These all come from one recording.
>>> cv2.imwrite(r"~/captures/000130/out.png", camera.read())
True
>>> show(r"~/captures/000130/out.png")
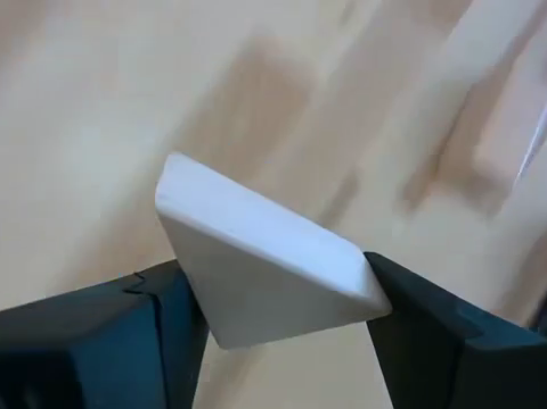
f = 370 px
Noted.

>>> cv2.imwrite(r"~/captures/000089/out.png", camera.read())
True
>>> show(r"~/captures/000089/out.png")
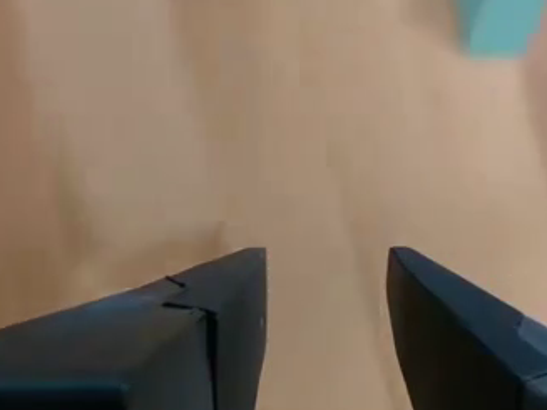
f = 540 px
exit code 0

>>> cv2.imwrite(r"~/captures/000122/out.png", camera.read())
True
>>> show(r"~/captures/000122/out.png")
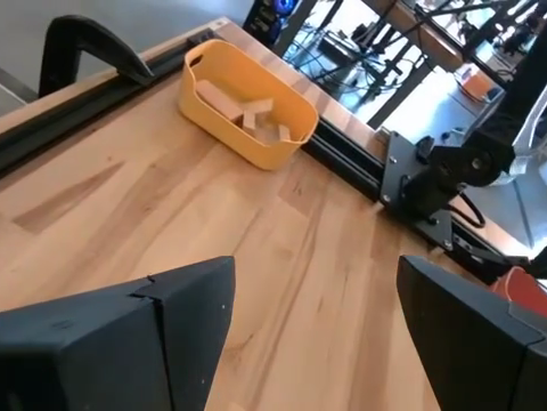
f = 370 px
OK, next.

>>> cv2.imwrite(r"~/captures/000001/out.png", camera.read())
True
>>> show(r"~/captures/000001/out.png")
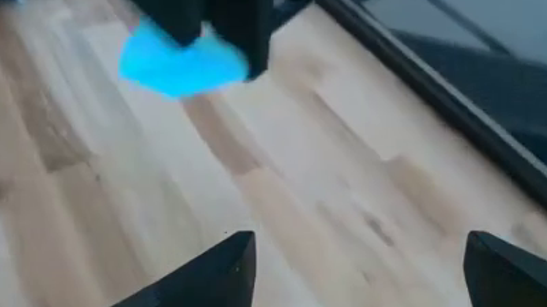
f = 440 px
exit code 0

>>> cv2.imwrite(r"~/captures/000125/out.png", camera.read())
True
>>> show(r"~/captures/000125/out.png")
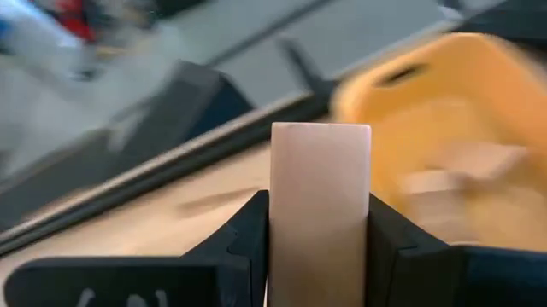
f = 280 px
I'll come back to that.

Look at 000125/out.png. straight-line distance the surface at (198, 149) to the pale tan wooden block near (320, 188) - 25.1 centimeters
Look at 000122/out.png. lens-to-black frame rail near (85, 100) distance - 34.2 centimeters
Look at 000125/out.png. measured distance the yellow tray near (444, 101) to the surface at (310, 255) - 17.9 centimeters
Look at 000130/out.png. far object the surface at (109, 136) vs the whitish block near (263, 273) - The surface at (109, 136)
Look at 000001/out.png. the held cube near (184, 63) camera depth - 16.0 centimeters
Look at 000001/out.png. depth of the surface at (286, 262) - 35.1 centimeters
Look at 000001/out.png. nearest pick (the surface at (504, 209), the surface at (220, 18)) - The surface at (220, 18)
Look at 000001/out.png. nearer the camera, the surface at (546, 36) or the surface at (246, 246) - The surface at (246, 246)
